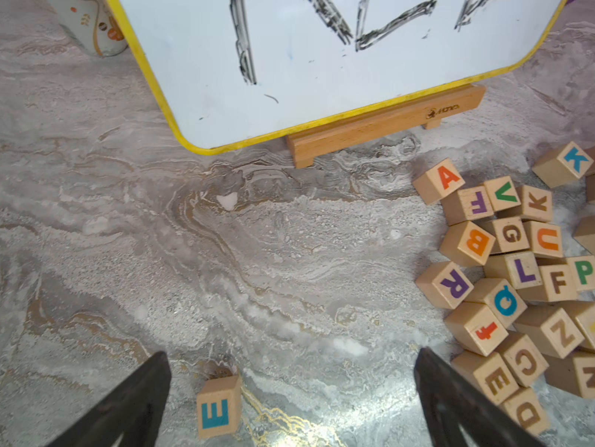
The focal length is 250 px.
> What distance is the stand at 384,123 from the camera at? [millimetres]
225
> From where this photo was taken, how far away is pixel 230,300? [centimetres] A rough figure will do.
24
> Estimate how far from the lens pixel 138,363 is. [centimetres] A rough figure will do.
22
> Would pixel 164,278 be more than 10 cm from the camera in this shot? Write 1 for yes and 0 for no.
1
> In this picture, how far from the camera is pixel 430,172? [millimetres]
249
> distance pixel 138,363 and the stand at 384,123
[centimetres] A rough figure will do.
30
